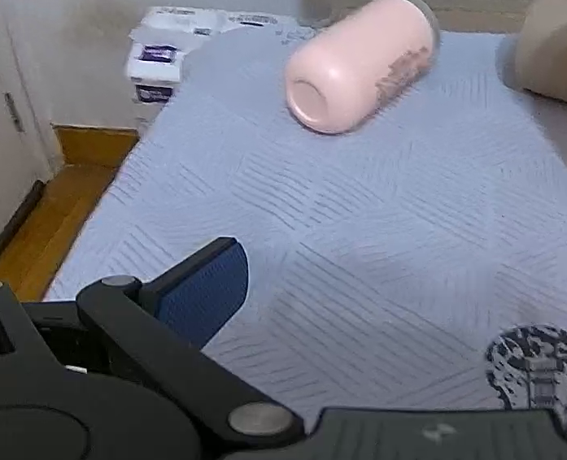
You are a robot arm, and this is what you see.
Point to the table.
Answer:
<395, 219>
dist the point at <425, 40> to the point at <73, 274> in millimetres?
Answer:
275
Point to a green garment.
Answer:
Not in the image.
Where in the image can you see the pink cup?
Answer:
<359, 76>
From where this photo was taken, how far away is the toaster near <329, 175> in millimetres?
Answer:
Not visible.
